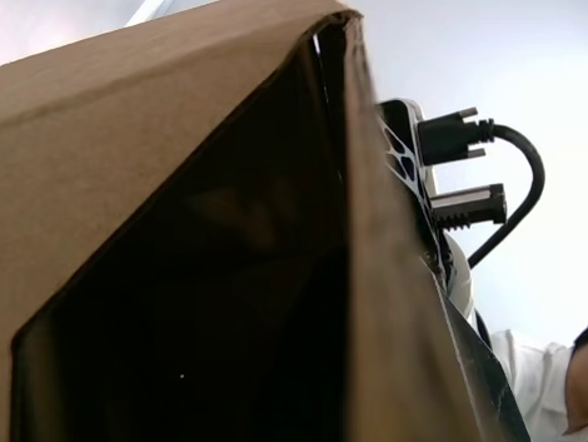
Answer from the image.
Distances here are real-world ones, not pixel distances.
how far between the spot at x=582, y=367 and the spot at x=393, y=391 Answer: ~1096 mm
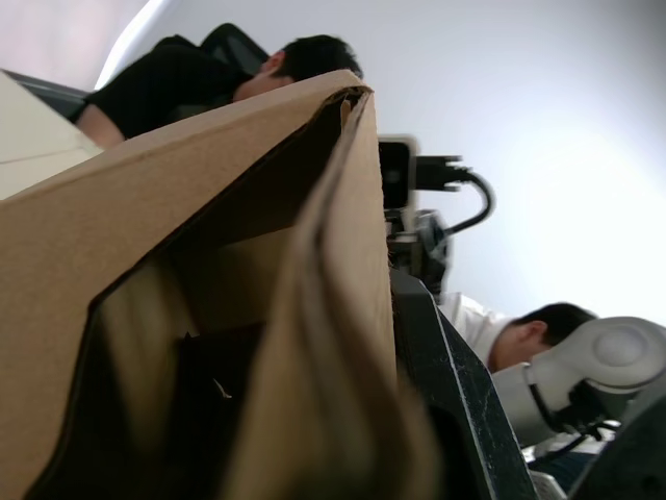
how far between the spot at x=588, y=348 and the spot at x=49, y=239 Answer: ~342 mm
